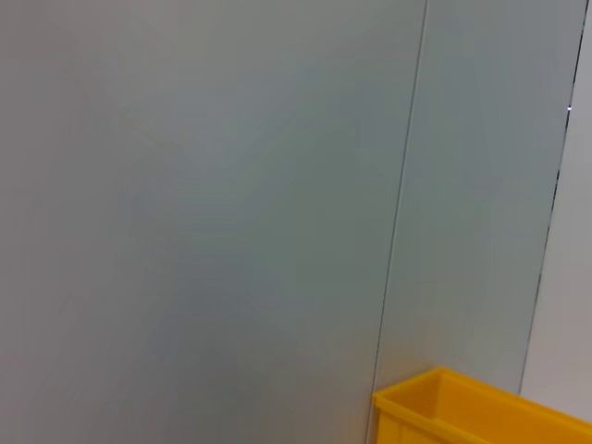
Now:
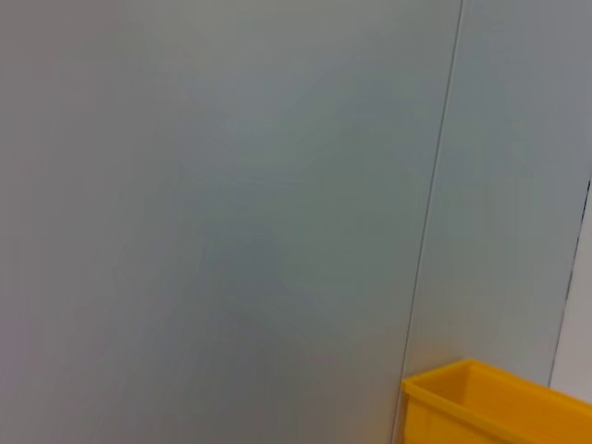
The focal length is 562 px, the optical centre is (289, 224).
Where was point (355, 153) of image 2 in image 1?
[320, 169]
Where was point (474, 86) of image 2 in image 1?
[440, 96]
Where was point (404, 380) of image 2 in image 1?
[375, 393]
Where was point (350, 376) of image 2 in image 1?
[319, 394]
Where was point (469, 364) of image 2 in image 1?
[440, 373]
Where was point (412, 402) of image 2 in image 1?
[383, 416]
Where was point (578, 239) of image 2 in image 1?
[546, 242]
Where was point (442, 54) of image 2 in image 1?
[406, 65]
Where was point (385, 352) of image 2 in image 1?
[355, 367]
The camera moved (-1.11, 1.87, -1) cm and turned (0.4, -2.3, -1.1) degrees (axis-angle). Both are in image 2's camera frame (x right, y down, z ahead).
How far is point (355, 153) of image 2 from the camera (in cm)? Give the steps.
In image 1: (320, 169)
Lens distortion: small
Corrected for the turn = (320, 169) rotated by (-0.4, 2.3, 1.1) degrees = (344, 174)
Disparity in y = 174 − 153 = 21 px
Pixels from centre = 174 − 224 = -50 px
Depth = (focal length × move down − pixels from centre × move ahead) ÷ disparity = (562 × 1.87 − (-50) × (-1)) ÷ 21 = (1050.94 − 50) ÷ 21 = 1000.94 ÷ 21 = 47.7 cm
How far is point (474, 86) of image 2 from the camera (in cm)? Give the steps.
In image 1: (440, 96)
Lens distortion: small
Corrected for the turn = (440, 96) rotated by (-0.4, 2.3, 1.1) degrees = (467, 102)
Disparity in y = 102 − 86 = 16 px
Pixels from centre = 102 − 224 = -122 px
Depth = (focal length × move down − pixels from centre × move ahead) ÷ disparity = (562 × 1.87 − (-122) × (-1)) ÷ 16 = (1050.94 − 122) ÷ 16 = 928.94 ÷ 16 = 58.1 cm
